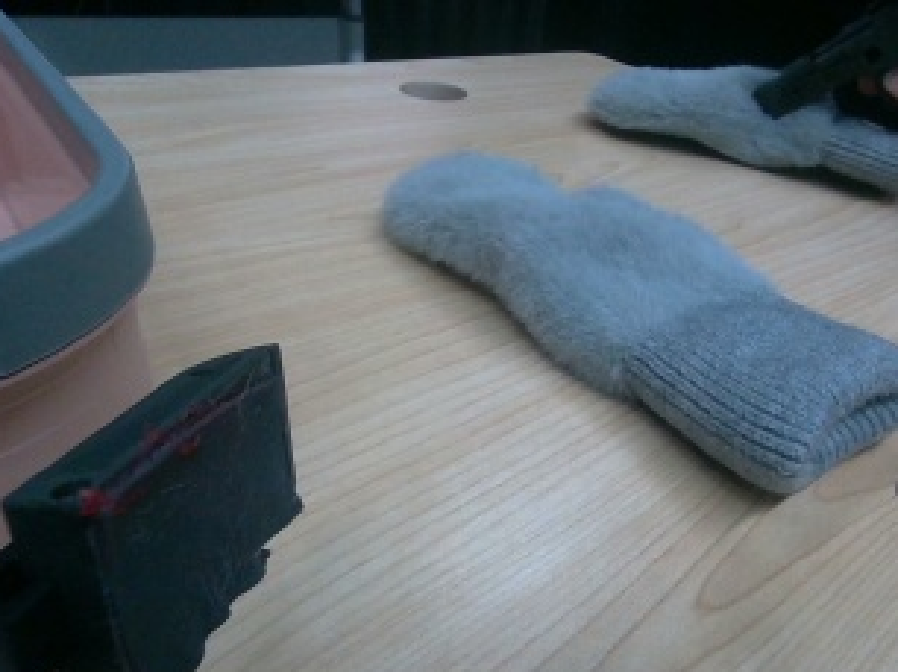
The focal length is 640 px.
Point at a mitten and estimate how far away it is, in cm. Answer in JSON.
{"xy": [647, 309], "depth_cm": 21.9}
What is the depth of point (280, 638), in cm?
13.5
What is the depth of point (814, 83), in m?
0.390
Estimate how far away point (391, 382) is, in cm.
20.5
